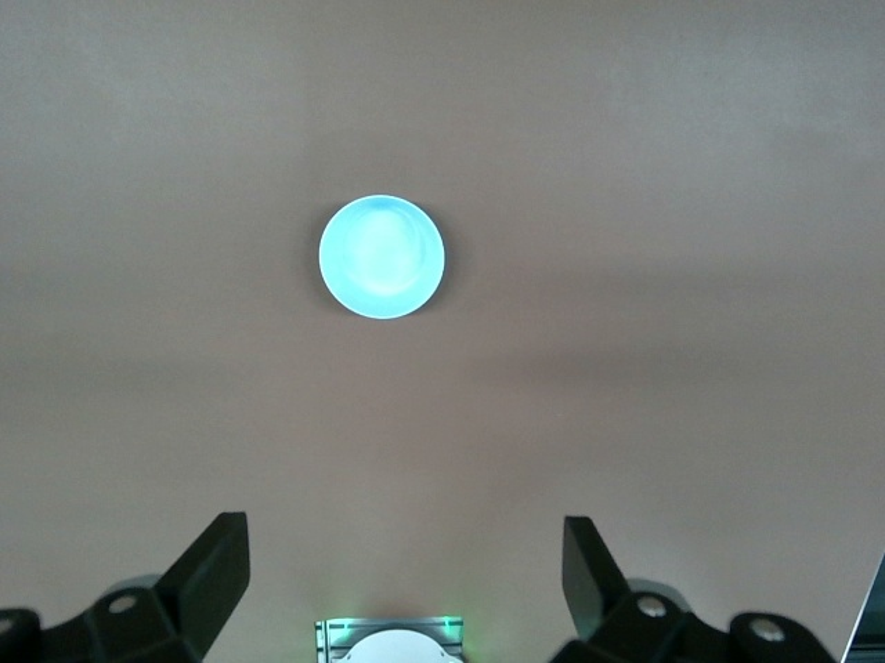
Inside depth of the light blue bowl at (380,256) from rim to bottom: 3.8cm
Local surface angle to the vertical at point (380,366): 90°
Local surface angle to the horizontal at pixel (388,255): 1°
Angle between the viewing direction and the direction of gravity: 18°
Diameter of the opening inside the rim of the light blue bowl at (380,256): 11.2cm
